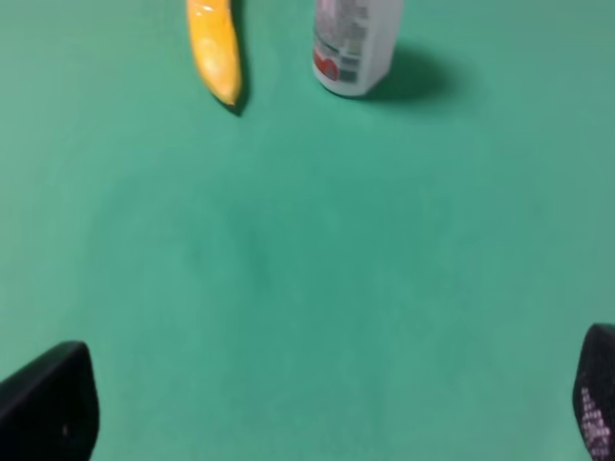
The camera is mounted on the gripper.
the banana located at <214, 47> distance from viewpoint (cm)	41.6
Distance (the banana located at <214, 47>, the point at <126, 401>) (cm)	24.3
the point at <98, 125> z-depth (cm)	40.9
